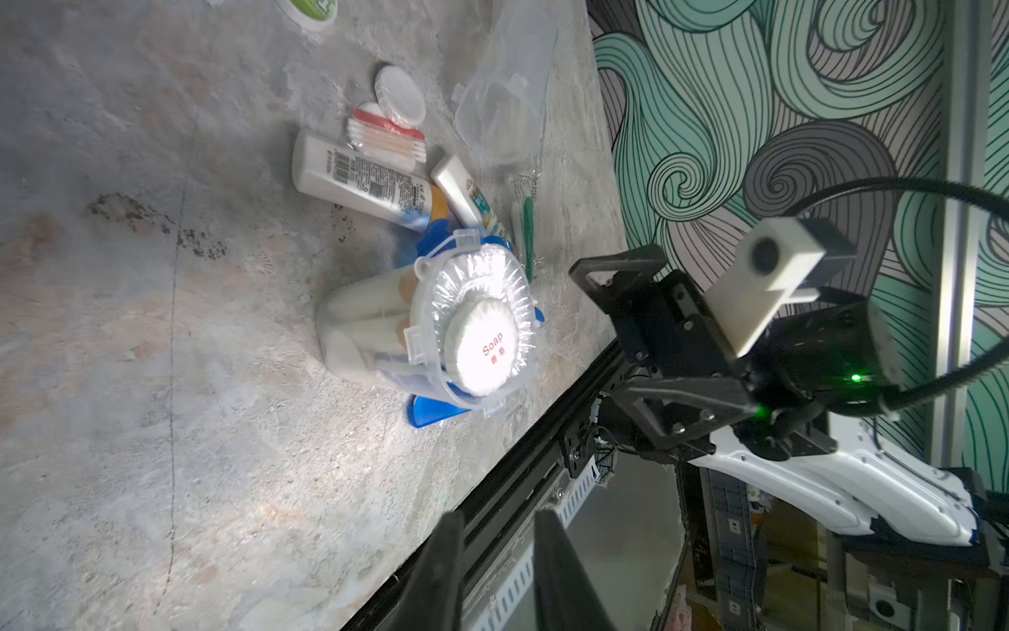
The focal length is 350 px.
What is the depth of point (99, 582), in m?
0.17
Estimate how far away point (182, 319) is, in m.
0.20
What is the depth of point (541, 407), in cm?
44.3
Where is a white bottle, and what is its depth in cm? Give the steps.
Position in the image: (334, 174)
Edge pixels: (358, 210), (378, 162)
Span in pixels = sqrt((378 - 358)**2 + (210 - 162)**2) = 52 px
True span ~ 3.7 cm
Depth = focal length * true span / span in pixels = 350 * 3.7 / 52 = 24.9 cm
